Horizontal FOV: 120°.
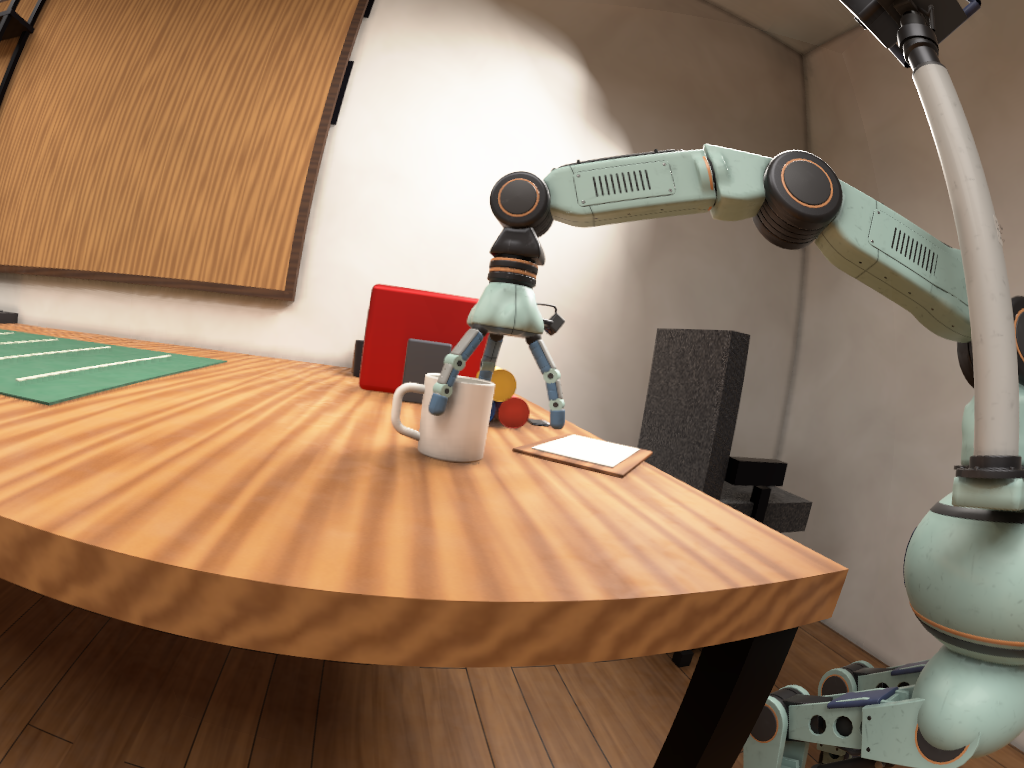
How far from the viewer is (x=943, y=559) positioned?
0.38 m

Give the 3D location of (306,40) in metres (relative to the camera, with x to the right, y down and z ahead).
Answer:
(-0.720, -1.204, 1.312)

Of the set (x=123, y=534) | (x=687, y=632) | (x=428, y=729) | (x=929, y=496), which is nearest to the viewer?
(x=123, y=534)

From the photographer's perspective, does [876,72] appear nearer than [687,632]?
No

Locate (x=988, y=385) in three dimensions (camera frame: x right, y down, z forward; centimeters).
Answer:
(45.2, 0.1, 30.6)

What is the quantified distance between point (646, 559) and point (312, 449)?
37.0 centimetres

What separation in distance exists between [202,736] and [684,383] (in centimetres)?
155.6

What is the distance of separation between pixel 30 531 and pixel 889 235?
0.84 meters

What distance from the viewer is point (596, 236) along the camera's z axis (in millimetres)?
1683

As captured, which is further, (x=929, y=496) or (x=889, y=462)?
(x=889, y=462)

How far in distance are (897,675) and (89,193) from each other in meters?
2.52

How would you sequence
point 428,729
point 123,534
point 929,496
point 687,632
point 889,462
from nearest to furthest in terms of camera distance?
point 123,534 < point 687,632 < point 428,729 < point 929,496 < point 889,462

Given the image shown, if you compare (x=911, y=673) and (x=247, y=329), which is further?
(x=247, y=329)

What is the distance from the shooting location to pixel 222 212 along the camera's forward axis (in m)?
1.33

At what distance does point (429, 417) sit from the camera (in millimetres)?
563

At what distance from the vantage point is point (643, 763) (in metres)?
0.86

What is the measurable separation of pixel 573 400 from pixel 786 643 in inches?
54.39

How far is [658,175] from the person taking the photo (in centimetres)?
52.1

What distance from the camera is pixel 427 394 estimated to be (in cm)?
56.7

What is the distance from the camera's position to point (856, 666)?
652 millimetres

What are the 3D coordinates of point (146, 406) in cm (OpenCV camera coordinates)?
(-49.5, 3.0, 53.3)

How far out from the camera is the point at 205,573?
220mm

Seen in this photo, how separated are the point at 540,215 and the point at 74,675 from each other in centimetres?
139.1
